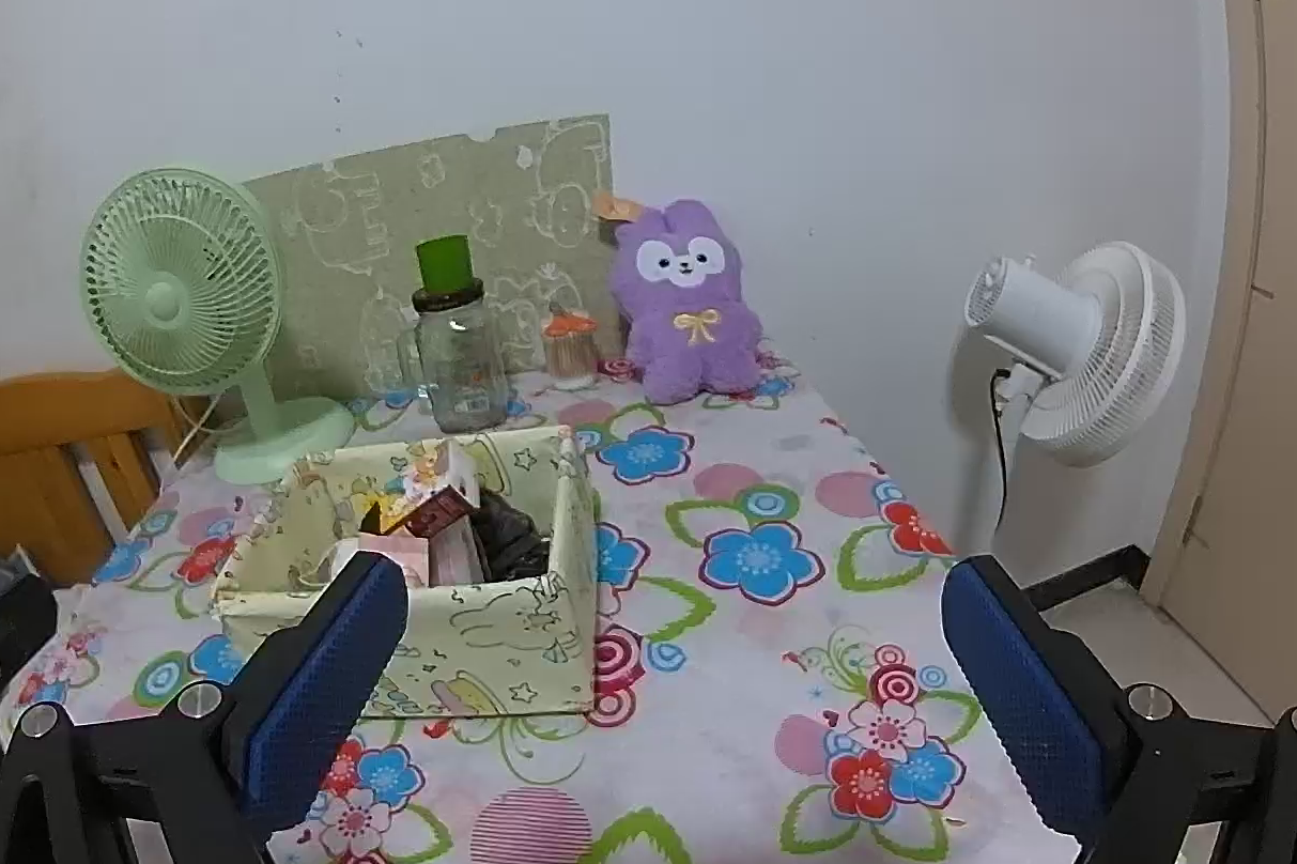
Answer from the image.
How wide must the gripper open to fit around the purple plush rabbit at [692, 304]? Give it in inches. About 4.9 inches.
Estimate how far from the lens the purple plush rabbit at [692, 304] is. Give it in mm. 640 millimeters or so.
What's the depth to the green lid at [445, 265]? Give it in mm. Approximately 576 millimeters.
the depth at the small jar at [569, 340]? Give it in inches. Maybe 26.2 inches.
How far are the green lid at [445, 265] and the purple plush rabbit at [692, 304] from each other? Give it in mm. Around 239 millimeters.
